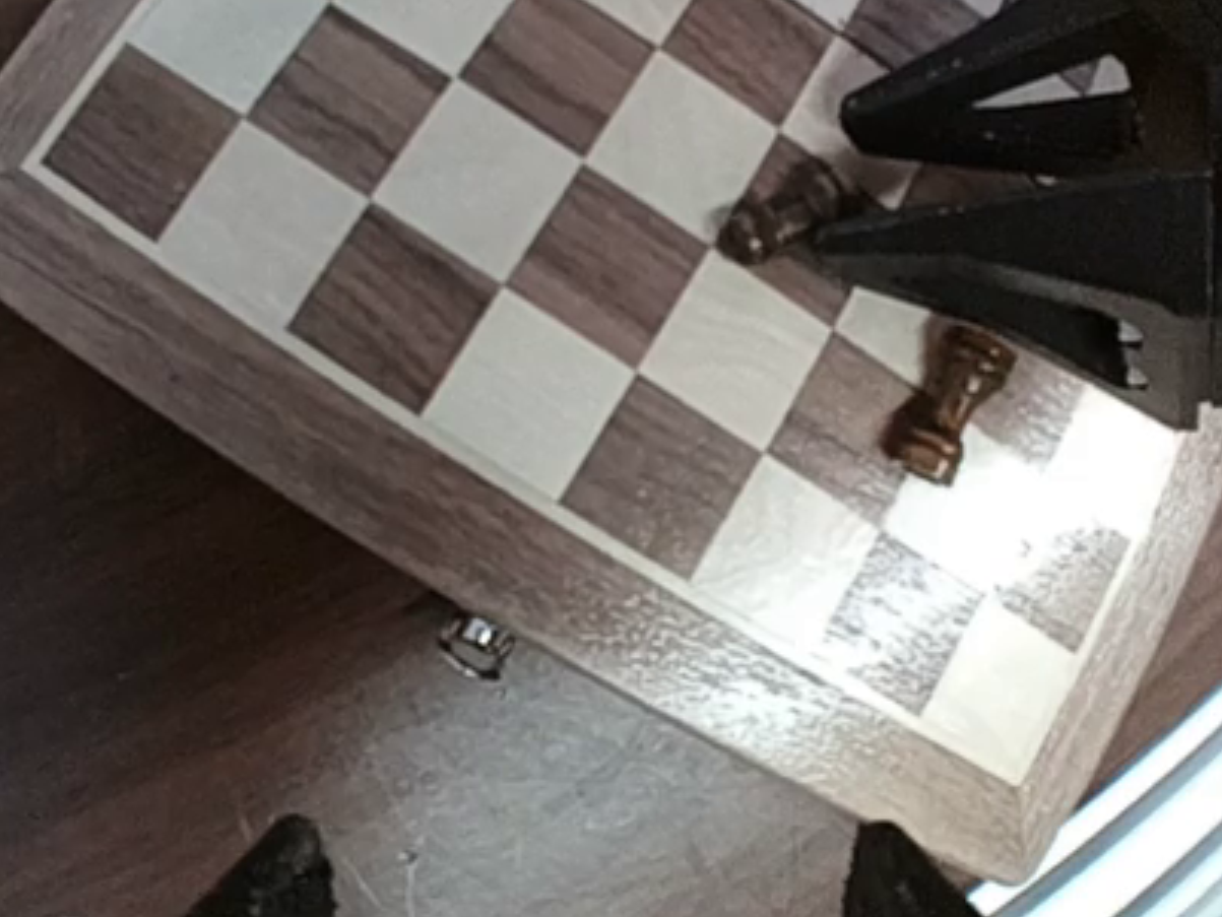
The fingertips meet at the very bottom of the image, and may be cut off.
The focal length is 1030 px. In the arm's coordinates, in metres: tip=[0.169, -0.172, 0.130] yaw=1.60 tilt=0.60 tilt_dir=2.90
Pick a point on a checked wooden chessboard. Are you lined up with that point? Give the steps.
Checked wooden chessboard: pixel (364, 159)
Going straight down, the gripper lands at: (492, 685)
Gap right in the image ~ -0.027 m
Gap up in the image ~ 0.102 m
Image right, in the arm's axes = (cos(yaw), sin(yaw)) = (cos(1.60), sin(1.60)) = (-0.029, 1.000)
Image up, in the arm's axes = (-sin(yaw), cos(yaw)) = (-1.000, -0.029)
Move = gap right * image right + gap up * image up = -0.027 * (-0.029, 1.000) + 0.102 * (-1.000, -0.029) = (-0.101, -0.030) m
Target = tip + move = (0.169, -0.172) + (-0.101, -0.030) = (0.068, -0.202) m
Length of the move = sqrt((-0.101)**2 + (-0.030)**2) = 0.105 m
Lined up (within 0.02 m)? 0.105 >= 0.02, so no
